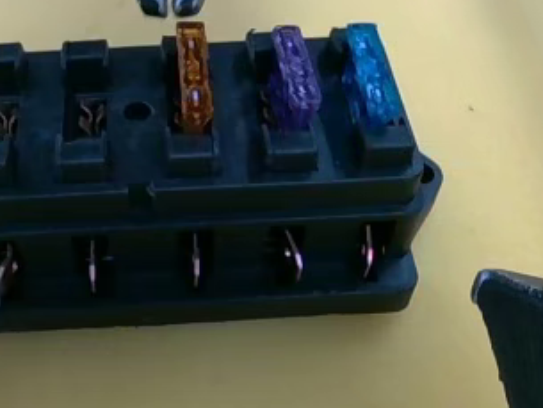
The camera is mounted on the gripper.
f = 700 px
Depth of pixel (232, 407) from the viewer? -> Looks like 11.4 centimeters.
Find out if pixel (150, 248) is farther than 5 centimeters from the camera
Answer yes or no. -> Yes
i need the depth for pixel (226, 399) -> Looks like 11.5 centimeters.
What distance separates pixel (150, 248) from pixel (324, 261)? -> My estimate is 3.0 centimeters.
